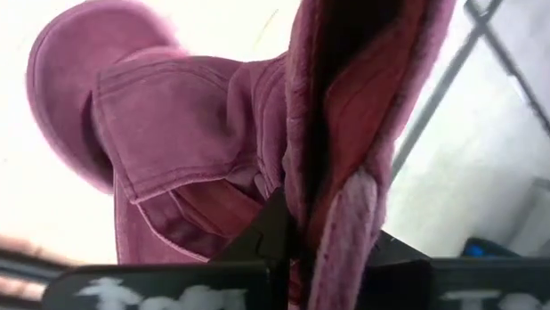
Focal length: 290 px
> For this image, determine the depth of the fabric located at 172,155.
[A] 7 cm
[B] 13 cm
[B] 13 cm
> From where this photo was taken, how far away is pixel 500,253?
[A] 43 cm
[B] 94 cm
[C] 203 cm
[C] 203 cm
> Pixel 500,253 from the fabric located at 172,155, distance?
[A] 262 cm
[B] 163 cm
[A] 262 cm
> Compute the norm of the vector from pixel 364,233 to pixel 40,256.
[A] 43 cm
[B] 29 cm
[A] 43 cm
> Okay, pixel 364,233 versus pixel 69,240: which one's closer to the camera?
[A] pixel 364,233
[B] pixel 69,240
[A] pixel 364,233
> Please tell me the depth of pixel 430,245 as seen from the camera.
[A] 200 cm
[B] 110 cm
[A] 200 cm
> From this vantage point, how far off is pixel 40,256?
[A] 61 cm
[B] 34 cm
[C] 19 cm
[B] 34 cm
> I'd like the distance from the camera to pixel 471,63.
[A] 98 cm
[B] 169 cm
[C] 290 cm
[B] 169 cm
